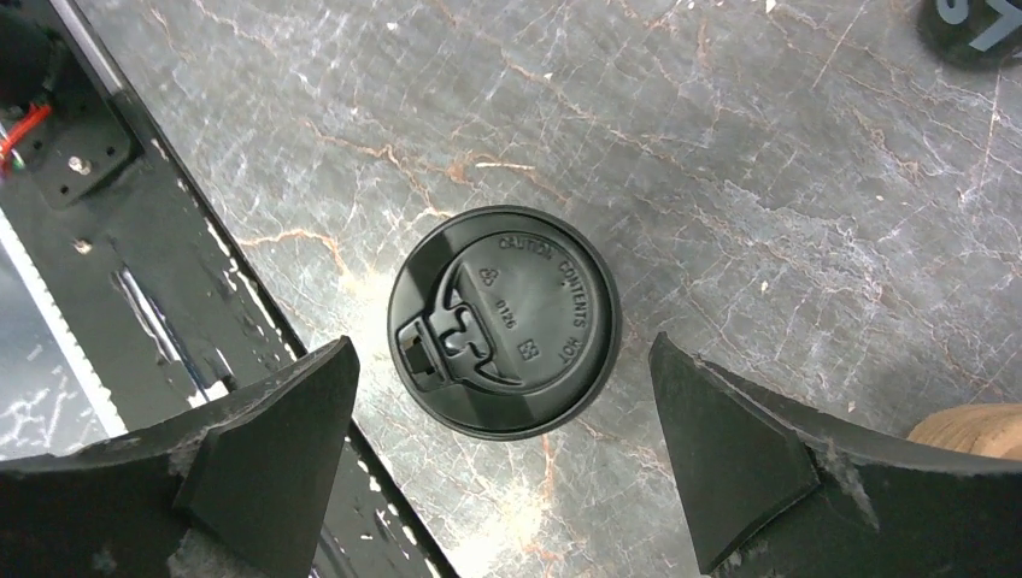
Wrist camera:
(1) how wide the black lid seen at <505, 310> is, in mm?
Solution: 84 mm.
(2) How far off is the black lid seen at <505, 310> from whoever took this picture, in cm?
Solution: 19 cm.
